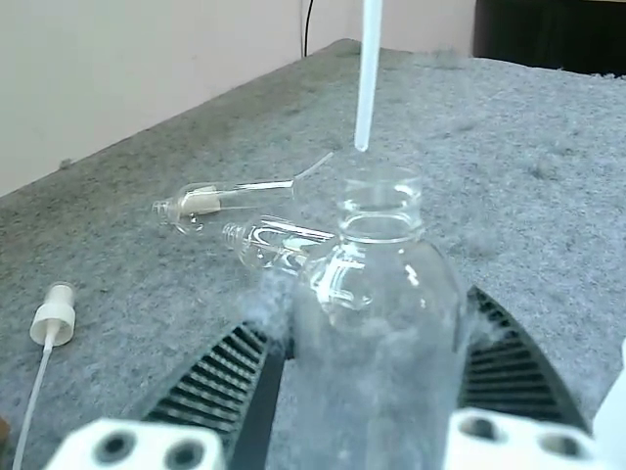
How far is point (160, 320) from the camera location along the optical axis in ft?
0.915

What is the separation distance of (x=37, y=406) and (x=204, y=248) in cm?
14.2

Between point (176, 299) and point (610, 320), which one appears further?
point (176, 299)

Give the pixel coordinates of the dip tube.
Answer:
(369, 79)

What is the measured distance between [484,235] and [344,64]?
406 mm

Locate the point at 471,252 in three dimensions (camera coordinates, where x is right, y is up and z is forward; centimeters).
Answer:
(10.8, -1.2, 30.0)

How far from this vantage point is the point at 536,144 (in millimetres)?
403

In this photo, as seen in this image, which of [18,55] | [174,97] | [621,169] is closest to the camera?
[621,169]

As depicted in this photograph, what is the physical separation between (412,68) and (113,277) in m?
0.463

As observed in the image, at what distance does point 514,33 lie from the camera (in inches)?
44.35

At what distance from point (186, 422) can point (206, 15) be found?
0.544 meters

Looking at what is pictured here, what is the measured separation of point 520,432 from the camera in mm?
73

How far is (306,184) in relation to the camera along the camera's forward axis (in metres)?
0.388

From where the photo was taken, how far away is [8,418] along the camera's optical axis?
23.4cm

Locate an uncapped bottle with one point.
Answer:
(377,324)

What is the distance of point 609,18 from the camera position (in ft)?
3.286

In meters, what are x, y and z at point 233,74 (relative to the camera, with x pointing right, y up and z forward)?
(-0.105, 0.212, 0.589)

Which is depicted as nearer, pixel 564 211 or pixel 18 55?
pixel 564 211

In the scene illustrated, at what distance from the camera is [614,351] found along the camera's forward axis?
0.756ft
